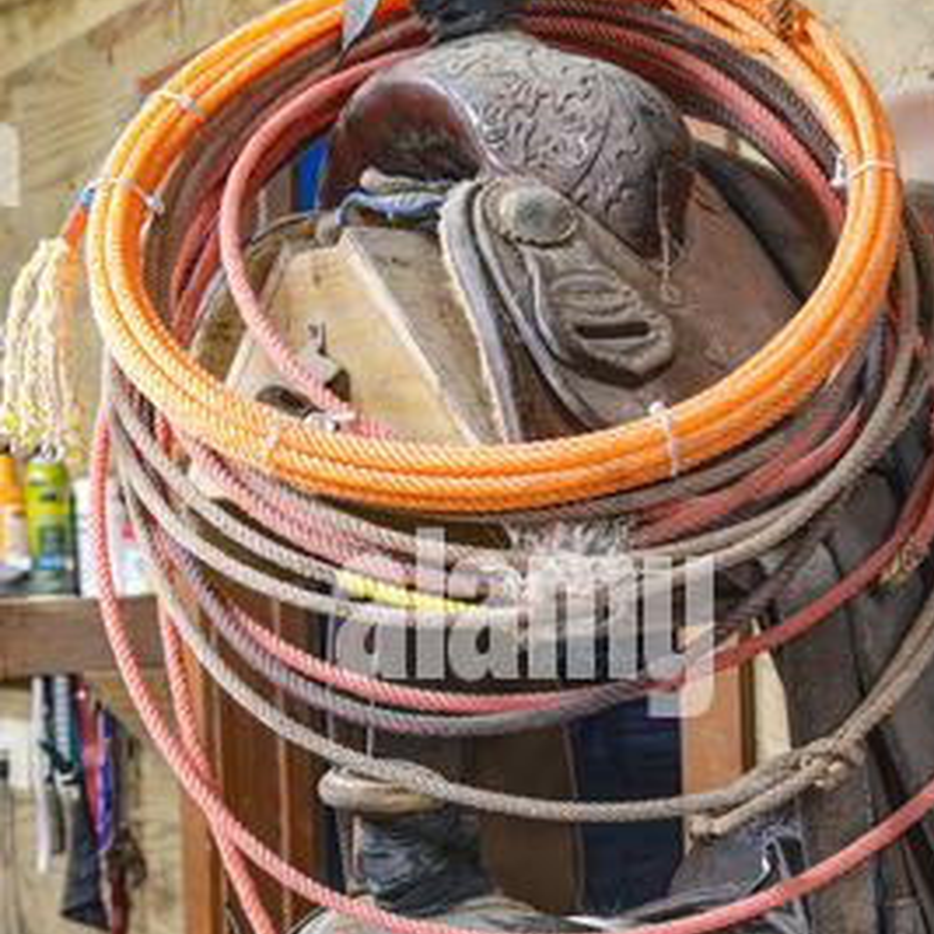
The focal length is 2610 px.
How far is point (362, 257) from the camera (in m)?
1.600
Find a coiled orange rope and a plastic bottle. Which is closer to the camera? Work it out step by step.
Coiled orange rope: pixel (536, 460), depth ≈ 148.0 cm
Plastic bottle: pixel (50, 526), depth ≈ 347.8 cm
Comparison: 148.0 < 347.8
Closer to the camera: coiled orange rope
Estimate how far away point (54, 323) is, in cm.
177.7
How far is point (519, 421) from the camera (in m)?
1.538
